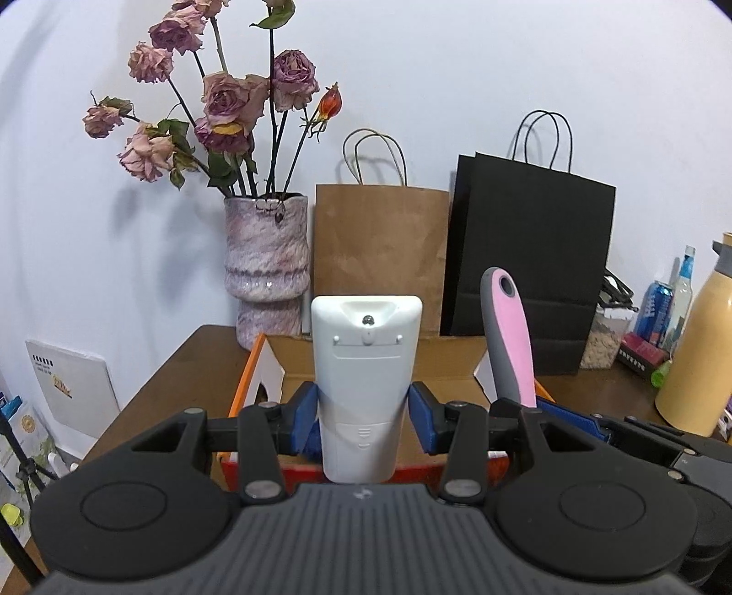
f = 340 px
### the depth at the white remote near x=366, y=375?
14 cm

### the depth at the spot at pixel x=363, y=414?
14 cm

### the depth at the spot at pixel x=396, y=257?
51 cm

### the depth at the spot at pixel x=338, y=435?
15 cm

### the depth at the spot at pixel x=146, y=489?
5 cm

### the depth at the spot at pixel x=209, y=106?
30 cm

